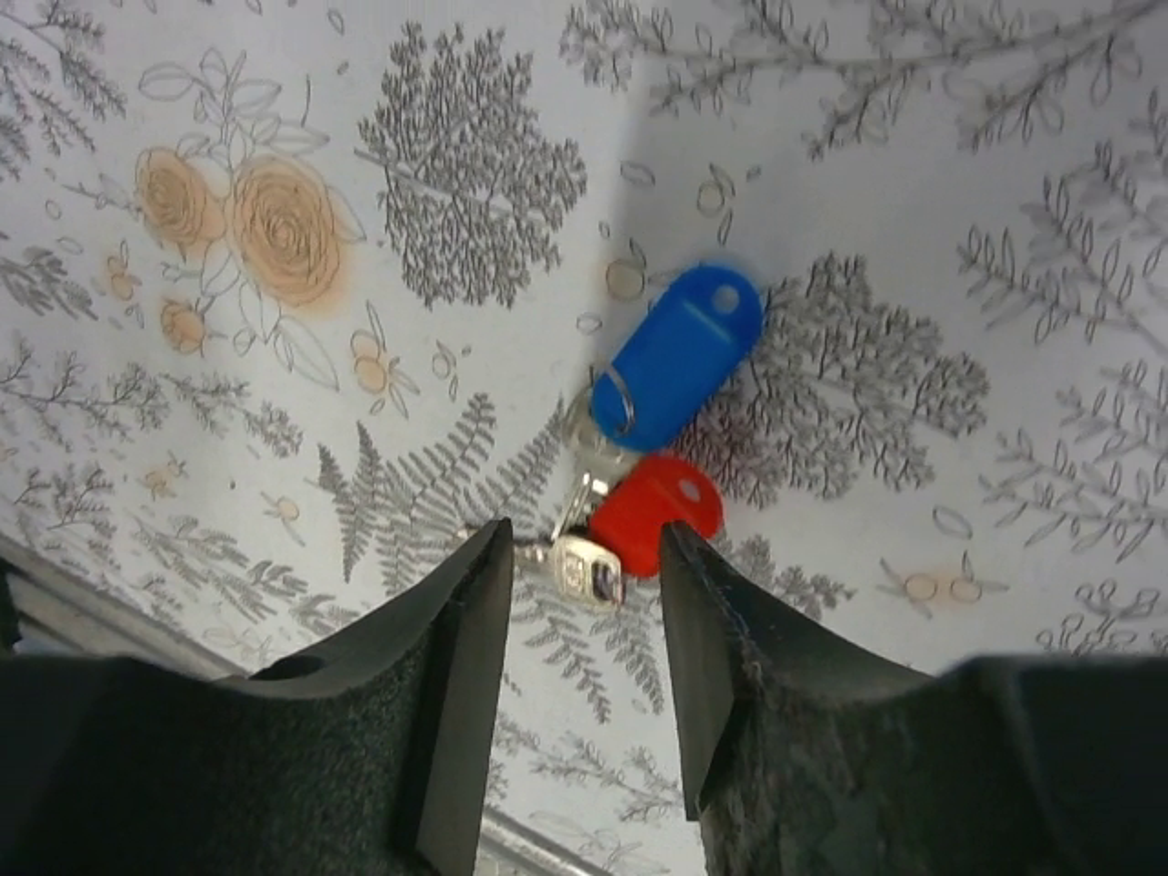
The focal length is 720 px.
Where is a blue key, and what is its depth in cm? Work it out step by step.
Location: (703, 327)
Opposite edges: (609, 439), (744, 278)
Size in pixels = sqrt((744 - 609)**2 + (439 - 278)**2) = 210 px
Real size ~ 4.7 cm
Distance = focal length * real size / size in pixels = 720 * 4.7 / 210 = 16.1 cm
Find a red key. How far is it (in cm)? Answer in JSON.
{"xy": [663, 491], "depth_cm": 16.5}
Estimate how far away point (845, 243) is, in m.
0.139
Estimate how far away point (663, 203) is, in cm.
15.0
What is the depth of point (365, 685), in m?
0.065
